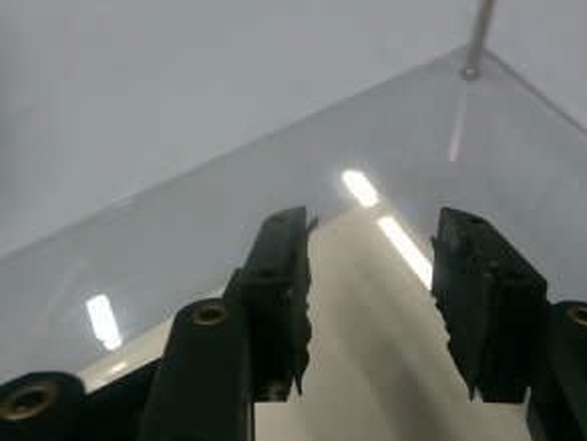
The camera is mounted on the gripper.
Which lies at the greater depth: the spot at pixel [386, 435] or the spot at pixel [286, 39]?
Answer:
the spot at pixel [286, 39]
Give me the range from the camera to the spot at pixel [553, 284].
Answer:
roughly 142 mm
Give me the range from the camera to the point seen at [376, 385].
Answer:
roughly 133 mm
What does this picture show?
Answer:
A black two-fingered gripper with worn, ragged inner pads is open in front of smooth grey and cream surfaces with bright light reflections, and a thin metal rod stands at the upper right.
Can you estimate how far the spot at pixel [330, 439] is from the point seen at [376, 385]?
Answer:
roughly 21 mm
